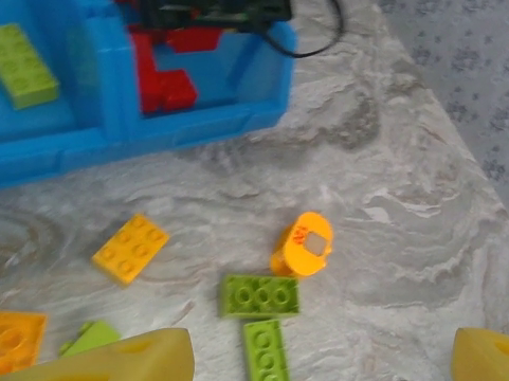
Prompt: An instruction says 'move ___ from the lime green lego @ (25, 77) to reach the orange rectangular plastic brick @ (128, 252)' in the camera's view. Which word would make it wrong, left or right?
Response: Left

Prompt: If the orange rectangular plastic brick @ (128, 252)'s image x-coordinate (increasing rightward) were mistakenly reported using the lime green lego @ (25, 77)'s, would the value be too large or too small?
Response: Too small

